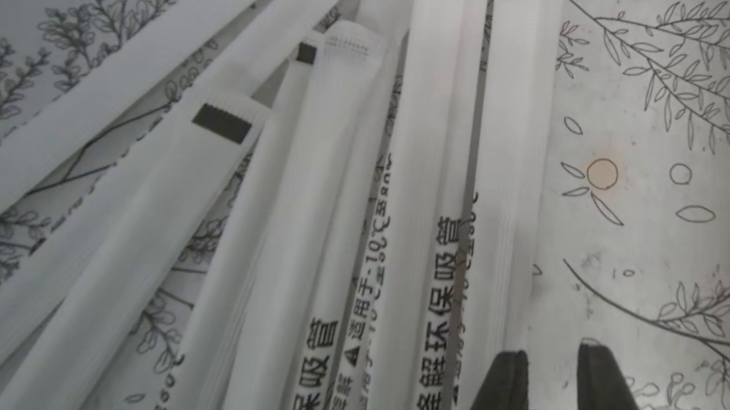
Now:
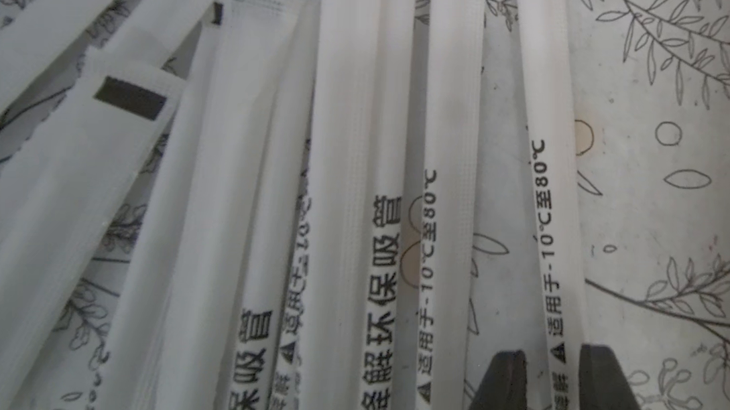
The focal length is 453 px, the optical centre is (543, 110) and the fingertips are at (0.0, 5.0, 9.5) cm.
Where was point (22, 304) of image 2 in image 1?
[101, 309]
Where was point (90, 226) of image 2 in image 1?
[174, 239]
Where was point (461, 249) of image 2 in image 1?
[504, 269]
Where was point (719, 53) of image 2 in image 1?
[724, 107]
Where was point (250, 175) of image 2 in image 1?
[326, 195]
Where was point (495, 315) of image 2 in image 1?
[527, 329]
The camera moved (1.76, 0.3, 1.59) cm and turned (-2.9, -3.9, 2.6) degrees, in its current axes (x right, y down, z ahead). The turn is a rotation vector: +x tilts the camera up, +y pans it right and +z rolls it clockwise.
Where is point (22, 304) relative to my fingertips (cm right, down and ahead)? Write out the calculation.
In image 1: (101, 309)
Lens distortion: small
With the camera's turn undone = (101, 309) rotated by (2.9, 3.9, -2.6) degrees = (174, 289)
Shift in x = 174 − 22 = 152 px
Pixels from centre = 174 − 543 = -369 px
Depth = (focal length × move right − pixels from centre × move ahead) ÷ shift = (453 × 1.76 − (-369) × 1.59) ÷ 152 = (797.28 − (-586.71)) ÷ 152 = 1383.99 ÷ 152 = 9.1 cm
Right of the camera ≈ -10.5 cm
Down from the camera ≈ 3.6 cm
Offset = (right, down, depth) − fingertips = (-10.5, 3.6, 9.1) − (0.0, 5.0, 9.5) = (-10.5, -1.4, -0.4) cm
Would closing now pinch that exact spot? no
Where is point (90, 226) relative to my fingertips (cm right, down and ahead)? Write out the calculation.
In image 1: (174, 239)
Lens distortion: small
With the camera's turn undone = (174, 239) rotated by (2.9, 3.9, -2.6) degrees = (232, 224)
Shift in x = 232 − 90 = 142 px
Pixels from centre = 232 − 543 = -311 px
Depth = (focal length × move right − pixels from centre × move ahead) ÷ shift = (453 × 1.76 − (-311) × 1.59) ÷ 142 = (797.28 − (-494.49)) ÷ 142 = 1291.77 ÷ 142 = 9.1 cm
Right of the camera = (x − centre x) × depth ÷ focal length = (90 − 543) × 9.1 ÷ 453 = -9.1 cm
Down from the camera = (y − centre y) × depth ÷ focal length = (226 − 110) × 9.1 ÷ 453 = 2.3 cm
Offset = (right, down, depth) − fingertips = (-9.1, 2.3, 9.1) − (0.0, 5.0, 9.5) = (-9.1, -2.7, -0.4) cm
Would closing now pinch that exact spot? no
